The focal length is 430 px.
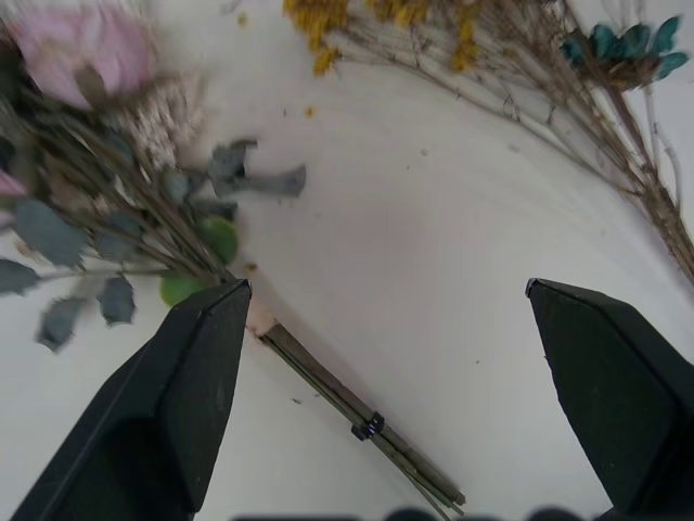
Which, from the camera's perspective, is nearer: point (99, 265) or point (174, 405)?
point (174, 405)

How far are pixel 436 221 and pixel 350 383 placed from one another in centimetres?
9.2

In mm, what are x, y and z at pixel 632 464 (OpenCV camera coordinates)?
(46, 32, 67)

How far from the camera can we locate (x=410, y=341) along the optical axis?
0.212 m

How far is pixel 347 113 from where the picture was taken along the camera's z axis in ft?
0.748

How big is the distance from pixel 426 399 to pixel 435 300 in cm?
4.9

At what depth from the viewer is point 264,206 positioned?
0.225 m

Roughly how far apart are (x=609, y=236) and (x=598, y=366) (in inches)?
6.44

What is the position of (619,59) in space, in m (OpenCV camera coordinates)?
(0.119, -0.090, 0.184)

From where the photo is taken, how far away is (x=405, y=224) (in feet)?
0.719

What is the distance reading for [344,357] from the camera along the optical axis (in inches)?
8.39

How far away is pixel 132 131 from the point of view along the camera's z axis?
20.8 centimetres

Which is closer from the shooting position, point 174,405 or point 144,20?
point 174,405

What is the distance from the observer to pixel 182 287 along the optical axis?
0.206 metres

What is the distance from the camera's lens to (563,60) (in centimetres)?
19.6

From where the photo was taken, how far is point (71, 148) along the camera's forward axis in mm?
191

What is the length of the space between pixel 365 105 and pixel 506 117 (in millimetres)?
74

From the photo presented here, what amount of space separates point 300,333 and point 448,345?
7.4 cm

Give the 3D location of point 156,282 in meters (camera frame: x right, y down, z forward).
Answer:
(-0.100, 0.010, 0.224)

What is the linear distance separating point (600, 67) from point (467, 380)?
156mm
